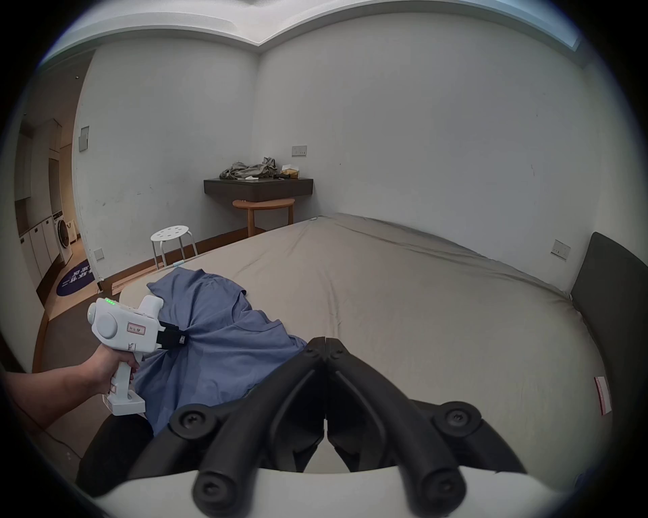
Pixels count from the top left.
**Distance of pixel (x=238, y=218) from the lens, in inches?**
82.6 in

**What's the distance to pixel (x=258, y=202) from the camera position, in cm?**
120.1 cm

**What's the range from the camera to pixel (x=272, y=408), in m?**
0.053 m

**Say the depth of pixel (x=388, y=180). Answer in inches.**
47.7 in

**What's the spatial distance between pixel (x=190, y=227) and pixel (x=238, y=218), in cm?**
59.7 cm

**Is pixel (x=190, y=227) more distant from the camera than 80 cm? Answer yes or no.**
yes

